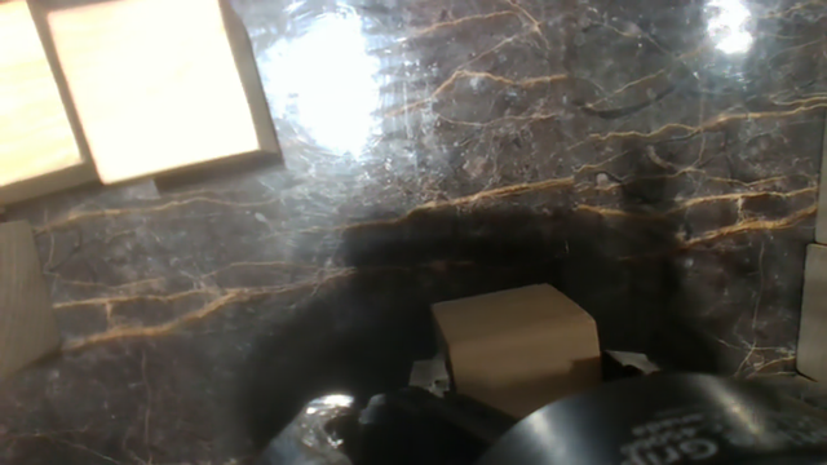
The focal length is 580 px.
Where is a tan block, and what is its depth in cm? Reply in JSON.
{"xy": [30, 336], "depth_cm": 21.3}
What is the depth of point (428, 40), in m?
0.224
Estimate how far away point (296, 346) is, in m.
0.234
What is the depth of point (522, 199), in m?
0.237
